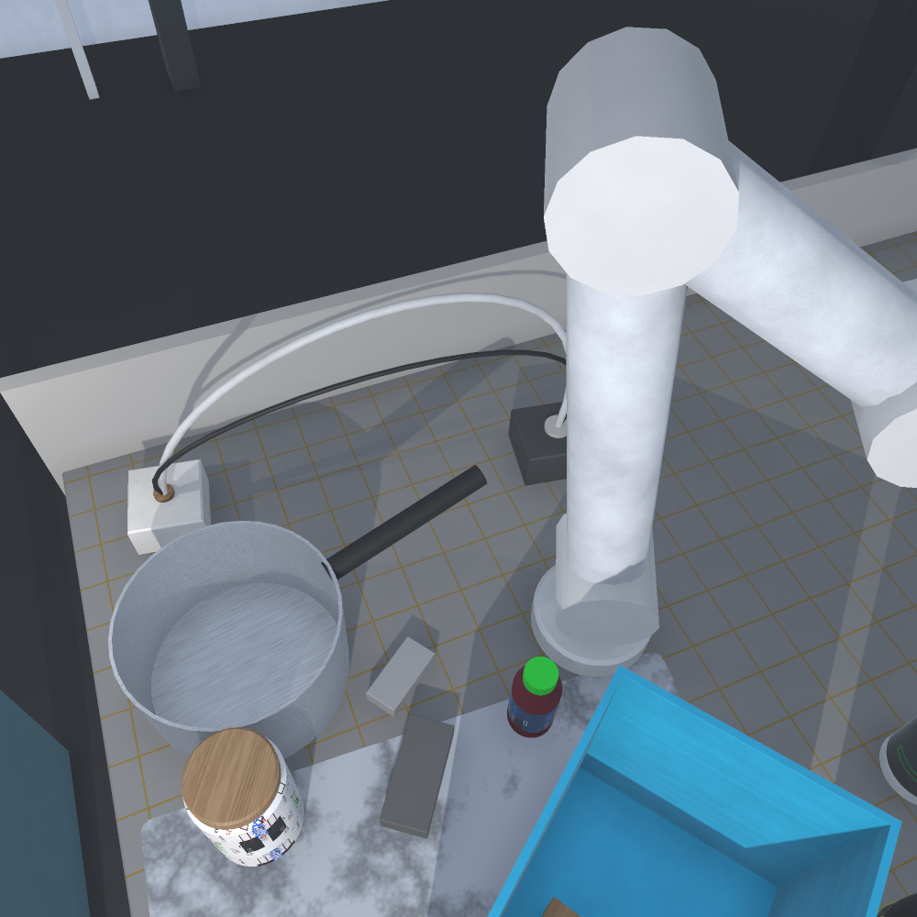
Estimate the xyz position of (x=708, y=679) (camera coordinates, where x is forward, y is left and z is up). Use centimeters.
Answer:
(81.6, -24.8, -21.9)

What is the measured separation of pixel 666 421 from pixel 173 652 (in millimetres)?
537

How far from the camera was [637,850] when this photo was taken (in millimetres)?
717

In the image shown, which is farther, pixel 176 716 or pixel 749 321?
pixel 176 716

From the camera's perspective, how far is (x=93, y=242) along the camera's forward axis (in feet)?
7.78

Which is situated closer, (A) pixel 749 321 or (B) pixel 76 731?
(A) pixel 749 321

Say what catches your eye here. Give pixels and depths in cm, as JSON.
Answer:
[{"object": "block", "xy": [401, 676], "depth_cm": 79.0}, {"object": "jar", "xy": [243, 796], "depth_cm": 61.1}]

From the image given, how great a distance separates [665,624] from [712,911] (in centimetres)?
26.3

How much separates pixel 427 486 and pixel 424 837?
0.38 meters

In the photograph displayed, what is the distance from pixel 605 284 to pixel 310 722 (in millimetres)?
493

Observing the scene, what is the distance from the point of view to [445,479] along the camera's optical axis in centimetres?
95.5

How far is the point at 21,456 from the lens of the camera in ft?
6.26

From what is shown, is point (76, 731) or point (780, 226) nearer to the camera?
point (780, 226)

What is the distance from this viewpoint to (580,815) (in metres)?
0.73

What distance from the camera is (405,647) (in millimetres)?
808

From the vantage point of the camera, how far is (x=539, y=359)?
1074 millimetres

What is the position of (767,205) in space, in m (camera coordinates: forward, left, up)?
(0.422, -0.159, 0.130)

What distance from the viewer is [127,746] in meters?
0.76
